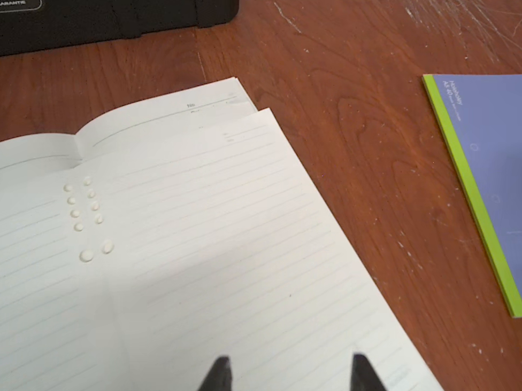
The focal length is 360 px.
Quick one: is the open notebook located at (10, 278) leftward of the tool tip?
yes

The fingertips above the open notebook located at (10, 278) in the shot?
no

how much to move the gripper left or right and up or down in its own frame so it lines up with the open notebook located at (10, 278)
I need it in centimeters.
17.0 to the left, 6.7 down

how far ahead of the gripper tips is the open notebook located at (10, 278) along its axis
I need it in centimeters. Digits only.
10.2

